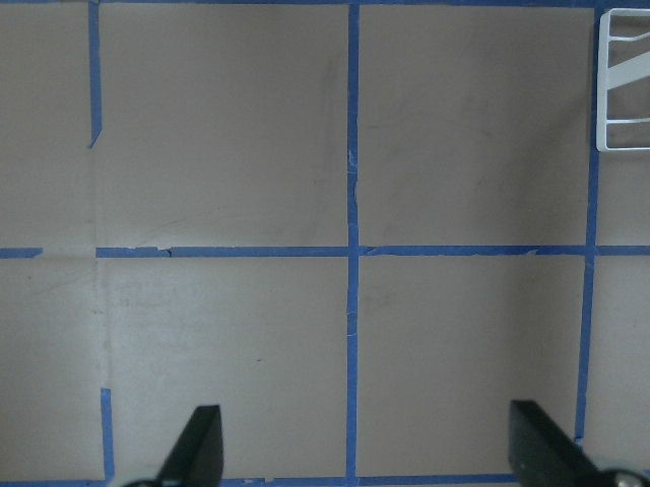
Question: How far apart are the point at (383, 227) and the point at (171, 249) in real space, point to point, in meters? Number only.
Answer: 0.208

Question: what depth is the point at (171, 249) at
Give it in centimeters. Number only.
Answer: 46.0

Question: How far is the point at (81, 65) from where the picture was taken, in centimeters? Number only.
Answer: 44.2

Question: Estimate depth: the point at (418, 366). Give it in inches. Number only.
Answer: 18.8

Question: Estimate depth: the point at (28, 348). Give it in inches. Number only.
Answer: 18.3

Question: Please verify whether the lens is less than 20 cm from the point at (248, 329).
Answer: no

